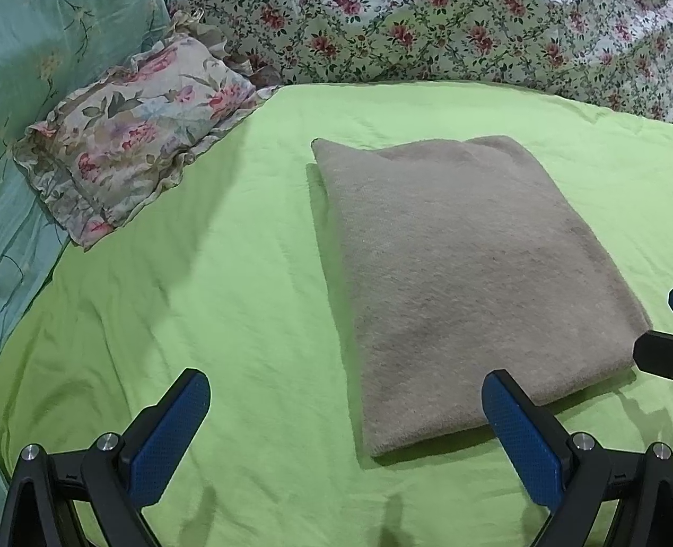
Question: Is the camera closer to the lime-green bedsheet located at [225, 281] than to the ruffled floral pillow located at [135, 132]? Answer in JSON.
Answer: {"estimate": true}

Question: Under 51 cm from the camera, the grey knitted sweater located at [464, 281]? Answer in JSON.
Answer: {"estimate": true}

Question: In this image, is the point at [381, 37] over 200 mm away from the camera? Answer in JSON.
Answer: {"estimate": true}

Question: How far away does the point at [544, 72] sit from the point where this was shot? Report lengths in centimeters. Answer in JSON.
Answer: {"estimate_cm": 45.7}

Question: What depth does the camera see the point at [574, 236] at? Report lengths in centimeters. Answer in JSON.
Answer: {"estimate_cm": 22.6}

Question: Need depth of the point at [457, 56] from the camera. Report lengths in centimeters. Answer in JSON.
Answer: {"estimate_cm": 47.9}

